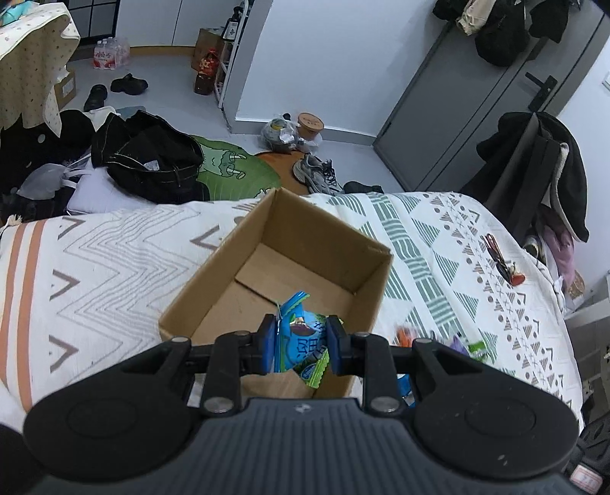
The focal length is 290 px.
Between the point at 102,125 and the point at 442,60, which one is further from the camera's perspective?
the point at 442,60

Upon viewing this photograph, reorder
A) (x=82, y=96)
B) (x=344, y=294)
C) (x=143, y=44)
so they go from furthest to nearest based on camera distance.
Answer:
(x=143, y=44), (x=82, y=96), (x=344, y=294)

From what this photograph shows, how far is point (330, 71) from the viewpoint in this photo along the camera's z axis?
44.89 inches

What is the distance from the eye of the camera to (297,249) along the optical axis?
34.9 cm

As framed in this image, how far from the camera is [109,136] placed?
2.368ft

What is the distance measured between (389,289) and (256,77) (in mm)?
1105

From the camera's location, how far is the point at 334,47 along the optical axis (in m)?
1.028

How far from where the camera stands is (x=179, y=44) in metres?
1.591

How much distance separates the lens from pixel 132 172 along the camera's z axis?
0.663 m

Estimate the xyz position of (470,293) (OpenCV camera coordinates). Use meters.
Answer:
(0.316, 0.074, 0.462)

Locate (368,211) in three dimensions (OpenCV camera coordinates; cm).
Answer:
(11.5, -7.3, 48.2)

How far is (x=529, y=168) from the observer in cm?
59.3

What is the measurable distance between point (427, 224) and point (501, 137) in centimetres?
58.4

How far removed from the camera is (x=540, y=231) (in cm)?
70.0

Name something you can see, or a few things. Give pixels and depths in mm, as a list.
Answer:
- patterned bedspread [95, 259]: 261 mm
- blue-green snack packet [303, 335]: 134 mm
- cardboard box [305, 244]: 339 mm

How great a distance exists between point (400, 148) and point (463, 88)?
1.763 ft

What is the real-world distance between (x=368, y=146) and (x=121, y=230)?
5.383ft

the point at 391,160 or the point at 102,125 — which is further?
the point at 391,160
